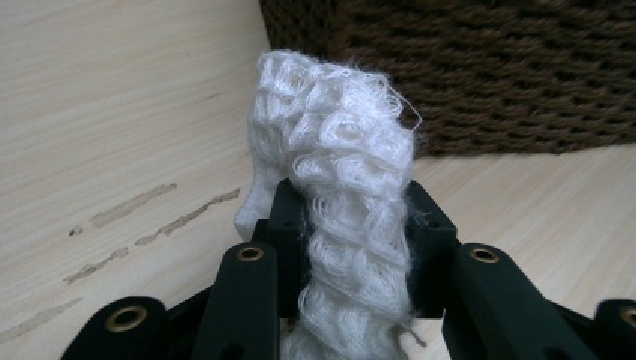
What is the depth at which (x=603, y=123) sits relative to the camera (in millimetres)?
227

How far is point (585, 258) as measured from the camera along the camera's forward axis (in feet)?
0.650

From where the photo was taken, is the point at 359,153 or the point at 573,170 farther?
the point at 573,170

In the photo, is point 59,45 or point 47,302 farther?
point 59,45

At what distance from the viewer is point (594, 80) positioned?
187 mm

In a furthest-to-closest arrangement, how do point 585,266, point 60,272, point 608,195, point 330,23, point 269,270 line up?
1. point 608,195
2. point 585,266
3. point 60,272
4. point 330,23
5. point 269,270

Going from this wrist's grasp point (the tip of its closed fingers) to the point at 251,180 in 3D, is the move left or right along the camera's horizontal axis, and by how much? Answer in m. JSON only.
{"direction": "left", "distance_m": 0.050}

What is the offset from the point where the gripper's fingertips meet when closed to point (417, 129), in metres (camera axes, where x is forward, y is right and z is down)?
(0.082, 0.050, -0.038)

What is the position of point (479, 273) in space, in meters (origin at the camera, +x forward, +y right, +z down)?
(0.064, 0.032, 0.018)

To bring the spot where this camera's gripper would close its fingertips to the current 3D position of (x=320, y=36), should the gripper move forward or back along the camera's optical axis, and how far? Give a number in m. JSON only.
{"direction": "forward", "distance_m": 0.040}

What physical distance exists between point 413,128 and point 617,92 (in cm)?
13.3

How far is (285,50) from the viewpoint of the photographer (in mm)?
228

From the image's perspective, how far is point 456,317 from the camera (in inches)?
2.72

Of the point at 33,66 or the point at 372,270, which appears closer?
the point at 372,270

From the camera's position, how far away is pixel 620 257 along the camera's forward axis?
0.662ft

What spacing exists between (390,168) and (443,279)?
0.097 ft

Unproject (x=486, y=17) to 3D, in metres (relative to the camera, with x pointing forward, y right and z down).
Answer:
(0.140, 0.073, -0.071)

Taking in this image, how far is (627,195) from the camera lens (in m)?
0.233

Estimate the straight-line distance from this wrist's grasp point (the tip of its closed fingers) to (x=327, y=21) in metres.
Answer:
0.079

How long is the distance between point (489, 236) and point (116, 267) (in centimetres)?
20.9

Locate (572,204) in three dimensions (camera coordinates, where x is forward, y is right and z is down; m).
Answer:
(0.221, 0.174, 0.017)

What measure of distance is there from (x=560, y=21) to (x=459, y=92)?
2.02 inches

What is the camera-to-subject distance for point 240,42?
27.4cm

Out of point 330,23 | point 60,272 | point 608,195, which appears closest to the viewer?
point 330,23

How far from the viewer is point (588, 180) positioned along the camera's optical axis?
236 millimetres

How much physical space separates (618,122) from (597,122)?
0.074ft

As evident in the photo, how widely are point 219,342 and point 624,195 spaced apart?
29.9cm
